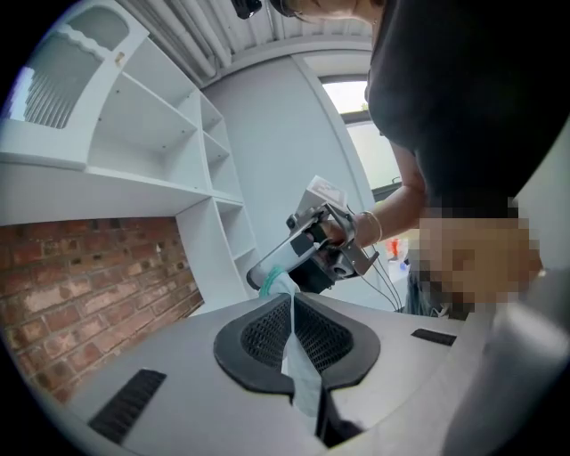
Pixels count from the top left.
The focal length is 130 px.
| range to the point at (334, 116) (cm) | 83.2 |
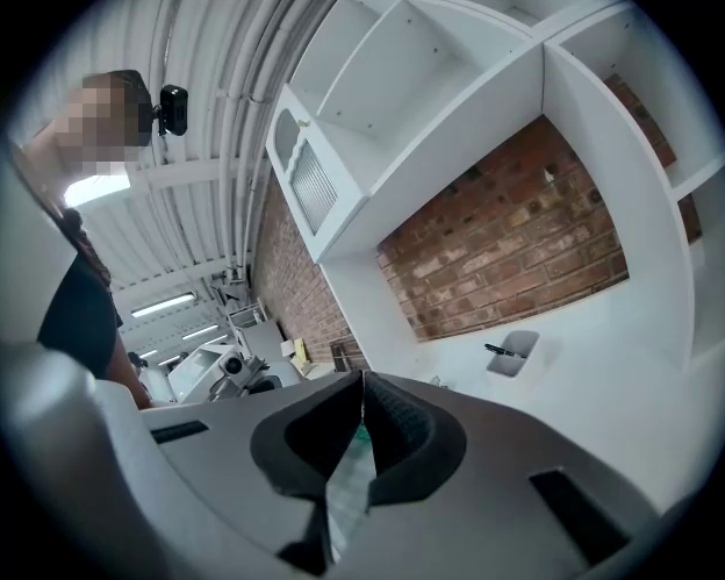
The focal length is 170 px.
| range to the point at (301, 291) (cm) | 153.4 |
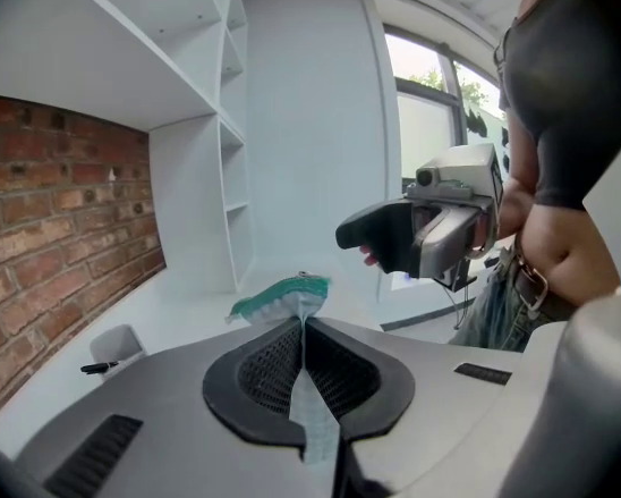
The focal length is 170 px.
| range to the point at (170, 155) (cm) | 33.6 |
